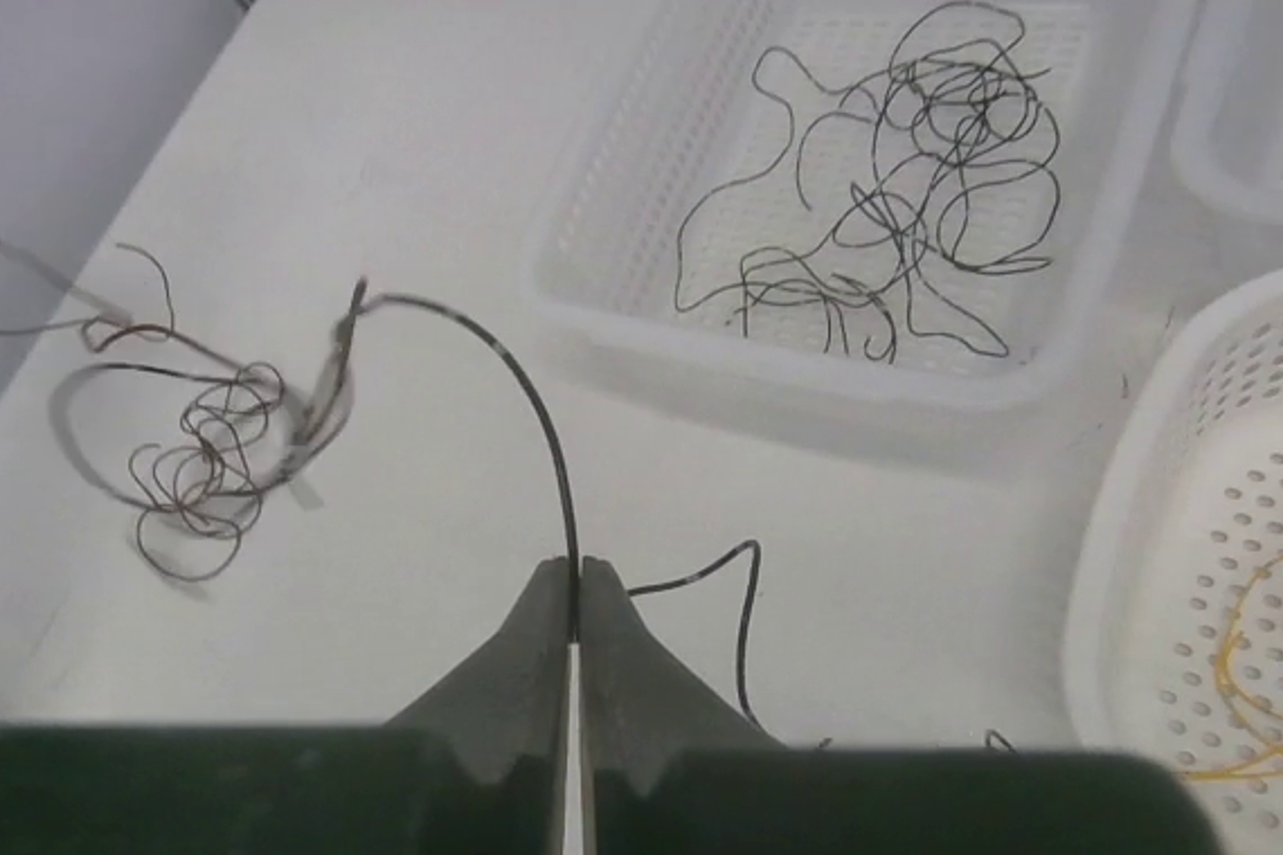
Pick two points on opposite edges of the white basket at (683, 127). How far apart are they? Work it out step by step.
True size ≈ 26.8 cm
Edge pixels: (613, 81), (1136, 190)
Size in pixels = sqrt((1136 - 613)^2 + (190 - 81)^2) = 534 px
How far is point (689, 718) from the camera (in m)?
0.081
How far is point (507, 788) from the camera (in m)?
0.040
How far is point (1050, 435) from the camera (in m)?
0.430
